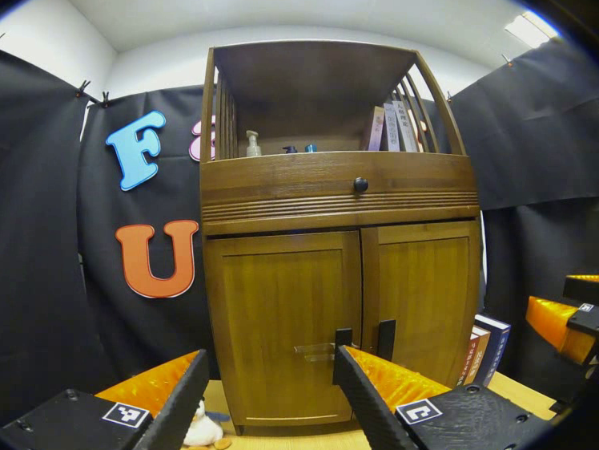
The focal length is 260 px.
Input: the depth at the brown wooden shoe cabinet located at (x=339, y=188)? Give it in cm. Return JSON.
Output: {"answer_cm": 42.9}
Input: Please compare pixel (x=447, y=197) and pixel (x=316, y=111) and say which is nearer to the camera. Return JSON.
Output: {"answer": "pixel (x=447, y=197)"}
Input: Is distance camera to pixel (x=382, y=342) smaller than 30 centimeters? Return JSON.
Output: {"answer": false}
Input: Find the distance between pixel (x=419, y=153) and pixel (x=371, y=330). Give it in cm. Return JSON.
Output: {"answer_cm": 38.9}
Input: So how far is pixel (x=354, y=149) from the brown wooden shoe cabinet located at (x=339, y=188)? Give it in cm. Return JSON.
Output: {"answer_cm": 44.4}
Input: Say the depth of pixel (x=159, y=172). Give it in cm. Return JSON.
Output: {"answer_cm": 79.7}
Input: How far away does pixel (x=419, y=153) sit from the point where this was shot? Give it in cm. Return JSON.
Output: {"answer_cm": 44.6}
Input: the depth at pixel (x=354, y=149)? Give it in cm. Return JSON.
Output: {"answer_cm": 80.2}
